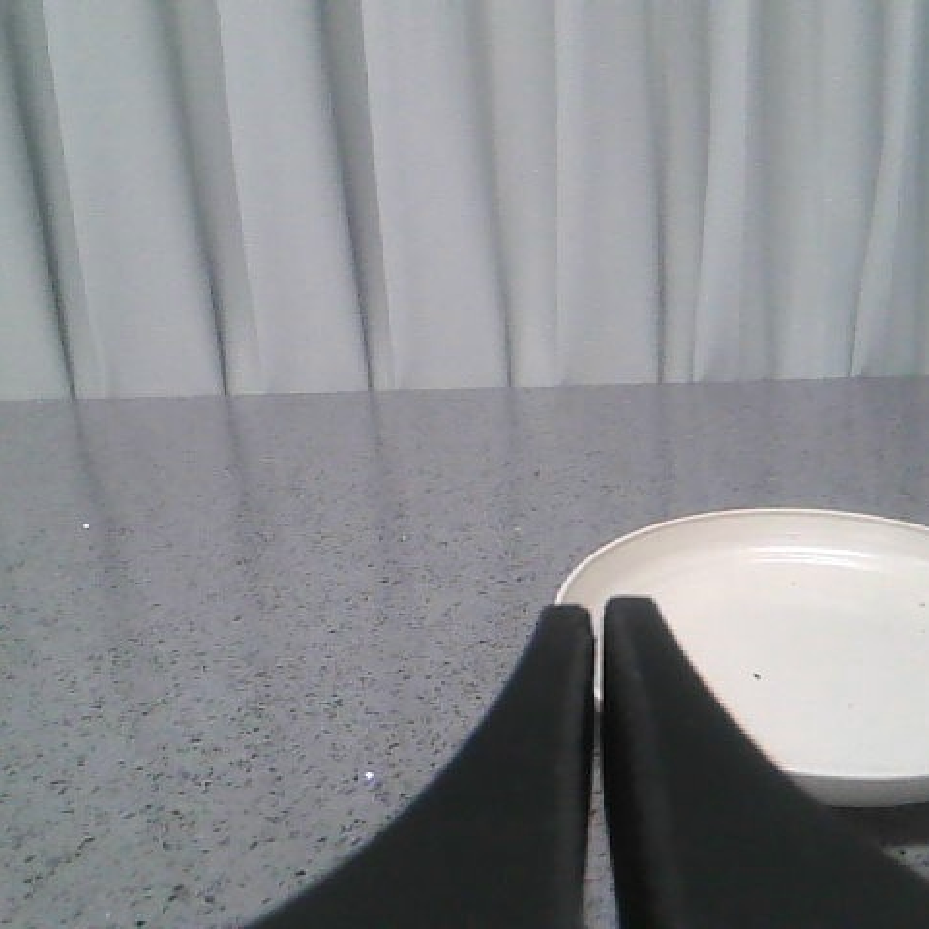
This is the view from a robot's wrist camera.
> I need the distance from the fingertips to the white plate seen at [848, 649]. Tell me briefly.
About 27.8cm straight-line.
